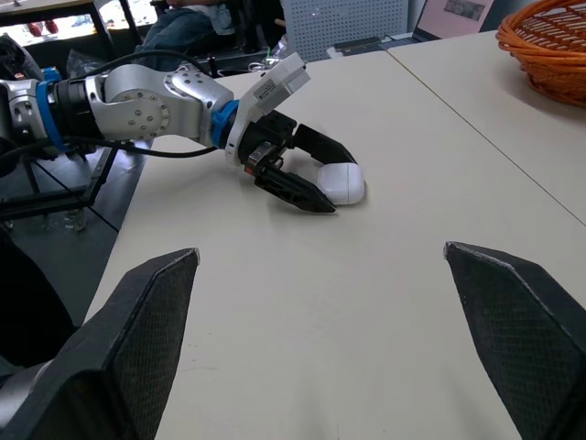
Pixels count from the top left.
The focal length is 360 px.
Seen from the camera, the point at column 313, row 411 lies at a depth of 20 cm.
The point at column 155, row 315 has a depth from the camera of 7 cm.
The point at column 275, row 396 lies at roughly 21 cm from the camera.
Of the point at column 404, row 192 and the point at column 466, row 271, the lower depth value goes to the point at column 466, row 271.
The direct distance between the point at column 404, row 192 and the point at column 466, row 271 works out to 25 cm.
The point at column 485, row 166 lies at roughly 36 cm from the camera.
The z-distance from the camera to the point at column 266, row 145 is 33 cm.
From the point at column 155, row 315 to the point at column 313, row 411 it is 16 cm.
